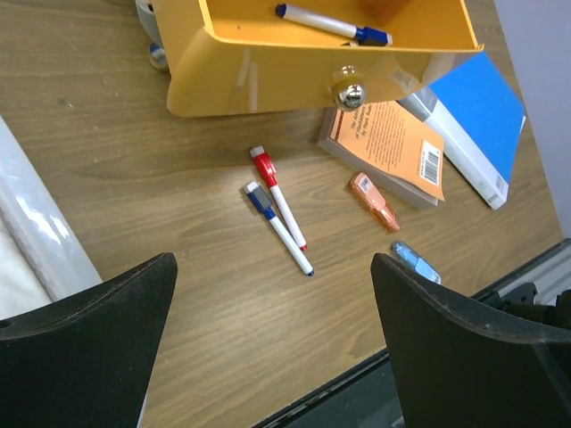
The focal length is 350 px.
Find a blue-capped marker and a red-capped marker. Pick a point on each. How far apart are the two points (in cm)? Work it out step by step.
Blue-capped marker: at (256, 193), depth ≈ 33.1 cm
Red-capped marker: at (266, 169), depth ≈ 34.1 cm
Difference in the image plane ≈ 2.6 cm
Depth difference = 34.1 - 33.1 = 1.0 cm
Total distance = sqrt(difference in the image plane^2 + depth difference^2) = sqrt(2.6^2 + 1.0^2) = 2.8 cm
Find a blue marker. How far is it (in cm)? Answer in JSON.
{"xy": [405, 253], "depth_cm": 41.9}
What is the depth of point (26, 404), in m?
0.067
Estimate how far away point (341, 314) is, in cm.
37.3
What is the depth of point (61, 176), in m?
0.264
